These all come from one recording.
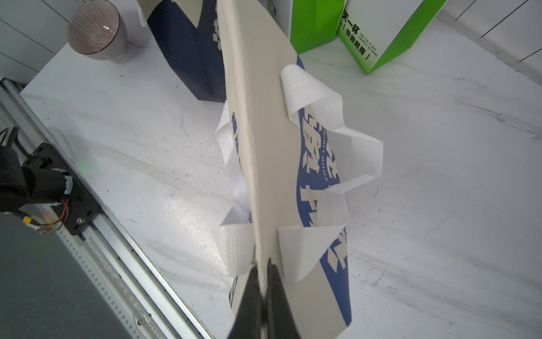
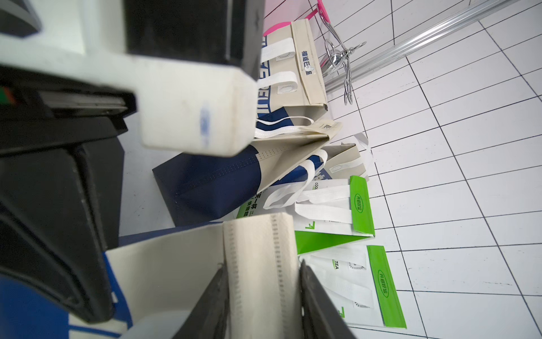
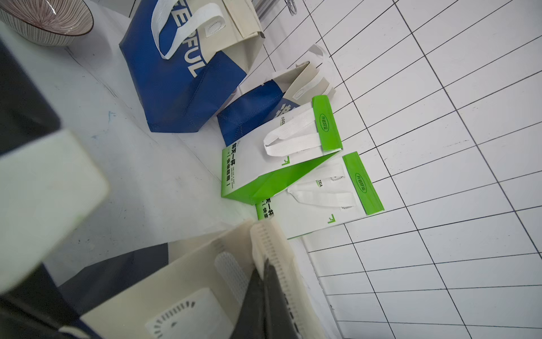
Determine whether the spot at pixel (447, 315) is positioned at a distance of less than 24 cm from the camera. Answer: no
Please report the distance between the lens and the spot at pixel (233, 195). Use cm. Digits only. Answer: 42.0
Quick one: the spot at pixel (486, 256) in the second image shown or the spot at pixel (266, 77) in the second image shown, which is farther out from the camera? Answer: spot at pixel (486, 256) in the second image shown
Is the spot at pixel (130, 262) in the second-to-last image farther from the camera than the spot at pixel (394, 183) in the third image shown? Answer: no
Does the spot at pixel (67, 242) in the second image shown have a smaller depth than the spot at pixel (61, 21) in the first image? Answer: yes
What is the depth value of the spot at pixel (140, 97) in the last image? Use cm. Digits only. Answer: 34.1
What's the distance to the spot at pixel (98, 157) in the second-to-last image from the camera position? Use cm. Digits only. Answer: 8.5
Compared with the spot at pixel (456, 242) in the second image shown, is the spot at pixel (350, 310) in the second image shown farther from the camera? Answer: no
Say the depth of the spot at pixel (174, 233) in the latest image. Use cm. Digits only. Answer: 32.7
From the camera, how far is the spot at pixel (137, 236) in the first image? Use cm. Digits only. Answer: 36.7
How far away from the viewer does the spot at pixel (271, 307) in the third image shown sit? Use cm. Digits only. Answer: 6.7
